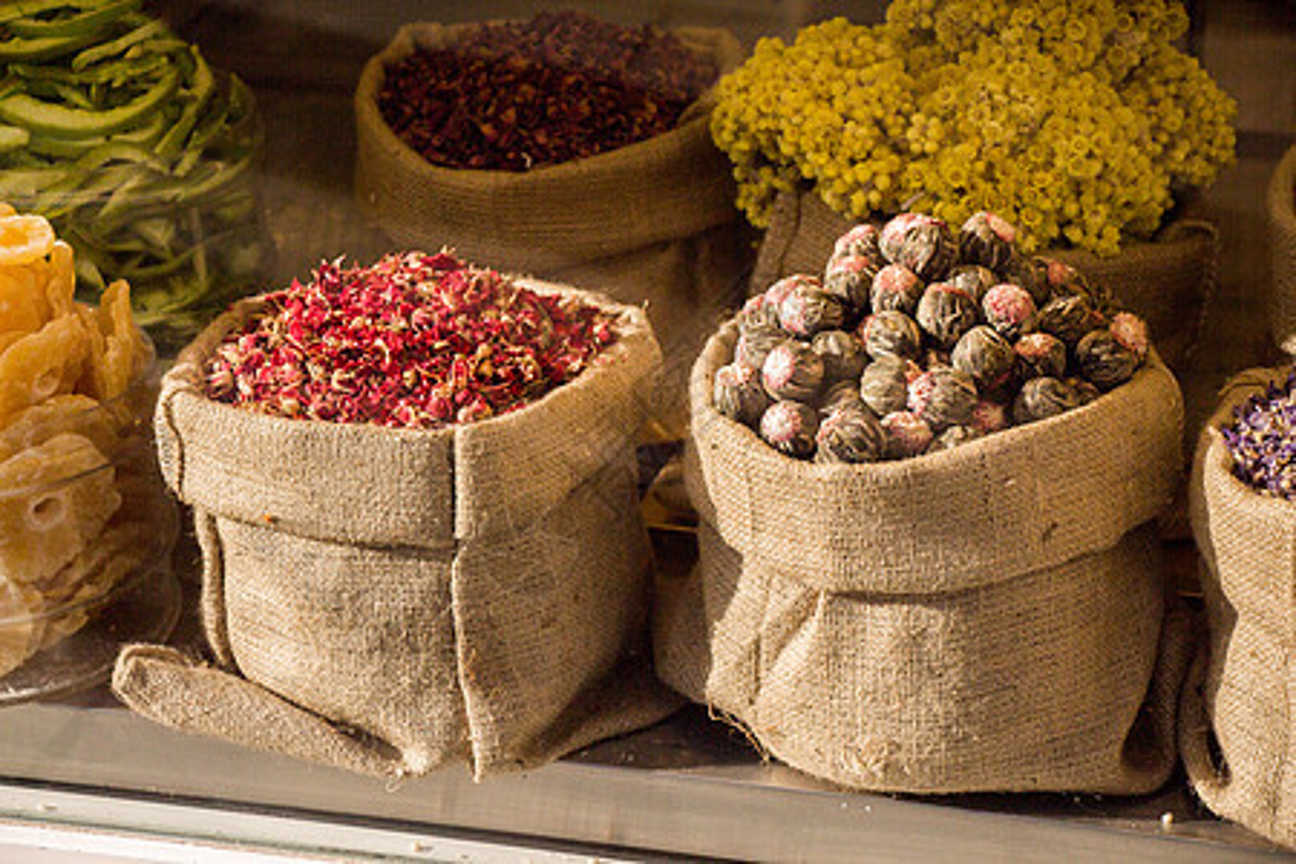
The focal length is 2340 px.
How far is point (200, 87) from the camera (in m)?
0.945
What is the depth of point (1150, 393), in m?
0.801
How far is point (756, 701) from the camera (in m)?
0.834
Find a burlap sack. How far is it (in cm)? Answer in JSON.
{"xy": [413, 574], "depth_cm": 82.1}
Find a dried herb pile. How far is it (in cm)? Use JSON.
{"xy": [404, 344], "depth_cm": 83.1}
